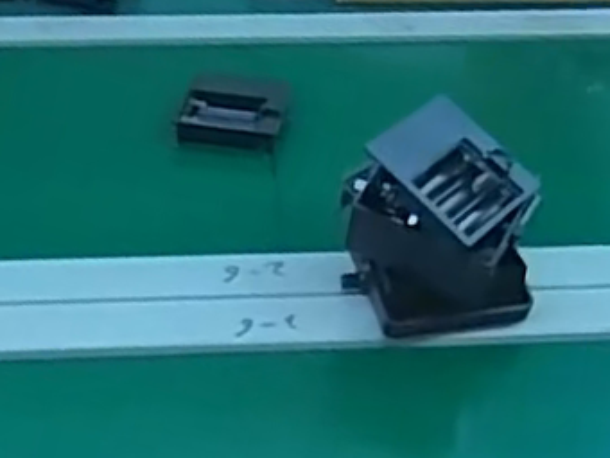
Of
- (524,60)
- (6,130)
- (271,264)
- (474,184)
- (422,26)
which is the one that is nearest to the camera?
(474,184)

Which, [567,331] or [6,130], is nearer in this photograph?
[567,331]

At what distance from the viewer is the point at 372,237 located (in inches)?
24.53

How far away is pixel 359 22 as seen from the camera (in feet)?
3.242

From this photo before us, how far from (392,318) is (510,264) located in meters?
0.077

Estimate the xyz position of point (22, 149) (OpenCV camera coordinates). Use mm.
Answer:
(-312, -87, 1180)

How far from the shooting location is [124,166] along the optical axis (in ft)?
4.012

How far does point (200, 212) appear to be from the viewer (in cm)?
125.8

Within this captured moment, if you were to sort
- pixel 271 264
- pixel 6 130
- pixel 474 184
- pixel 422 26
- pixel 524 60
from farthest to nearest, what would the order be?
pixel 524 60 → pixel 6 130 → pixel 422 26 → pixel 271 264 → pixel 474 184

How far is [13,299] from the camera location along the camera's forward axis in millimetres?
659

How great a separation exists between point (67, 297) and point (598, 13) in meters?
0.591

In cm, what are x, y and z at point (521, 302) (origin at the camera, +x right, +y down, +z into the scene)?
(12.8, 4.3, 64.6)

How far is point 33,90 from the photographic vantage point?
1.156 metres

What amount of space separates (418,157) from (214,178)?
2.220ft

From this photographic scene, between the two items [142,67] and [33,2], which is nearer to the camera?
[33,2]

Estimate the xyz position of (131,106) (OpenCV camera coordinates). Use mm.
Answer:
(-194, -136, 1197)

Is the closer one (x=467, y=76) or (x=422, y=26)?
(x=422, y=26)

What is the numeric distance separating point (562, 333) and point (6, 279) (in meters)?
0.340

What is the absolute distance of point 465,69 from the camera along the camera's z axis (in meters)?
1.289

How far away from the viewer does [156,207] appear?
124.3 cm

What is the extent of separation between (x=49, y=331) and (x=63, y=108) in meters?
0.578

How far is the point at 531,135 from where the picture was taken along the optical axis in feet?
4.470

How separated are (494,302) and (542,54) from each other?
28.46 inches
